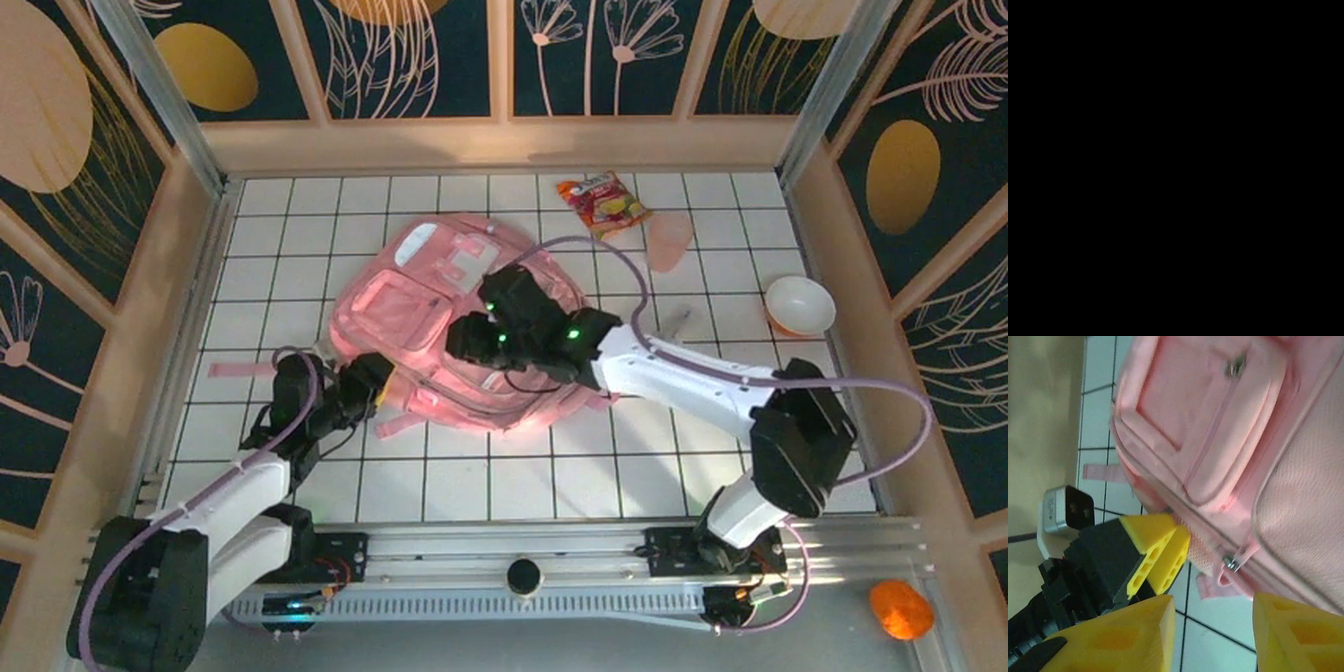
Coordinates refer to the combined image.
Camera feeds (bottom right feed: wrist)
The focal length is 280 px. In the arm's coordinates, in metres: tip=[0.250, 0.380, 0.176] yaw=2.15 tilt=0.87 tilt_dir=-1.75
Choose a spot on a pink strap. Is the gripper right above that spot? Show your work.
Pink strap: at (1098, 471)
Going straight down, the gripper lands at: (1304, 577)
Gap right in the picture ≈ -0.372 m
Gap up in the picture ≈ 0.130 m
Picture right, in the arm's axes = (cos(yaw), sin(yaw)) = (cos(2.15), sin(2.15)) = (-0.547, 0.837)
Picture up, in the arm's axes = (-sin(yaw), cos(yaw)) = (-0.837, -0.547)
Move = gap right × picture right + gap up × picture up = -0.372 × (-0.547, 0.837) + 0.130 × (-0.837, -0.547) = (0.095, -0.382) m
Goal = tip + move = (0.250, 0.380) + (0.095, -0.382) = (0.345, -0.002) m
Length of the move = √(0.095² + (-0.382)²) = 0.394 m
Lined up (within 0.02 m)? 0.394 ≥ 0.02, so no
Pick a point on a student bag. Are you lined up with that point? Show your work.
Student bag: at (1319, 476)
Going straight down, the gripper lands at: (1304, 577)
Gap right in the picture ≈ 0.015 m
Gap up in the picture ≈ 0.051 m
Picture right, in the arm's axes = (cos(yaw), sin(yaw)) = (cos(2.15), sin(2.15)) = (-0.547, 0.837)
Picture up, in the arm's axes = (-sin(yaw), cos(yaw)) = (-0.837, -0.547)
Move = gap right × picture right + gap up × picture up = 0.015 × (-0.547, 0.837) + 0.051 × (-0.837, -0.547) = (-0.051, -0.015) m
Goal = tip + move = (0.250, 0.380) + (-0.051, -0.015) = (0.199, 0.365) m
Length of the move = √((-0.051)² + (-0.015)²) = 0.053 m
Lined up (within 0.02 m)? 0.053 ≥ 0.02, so no
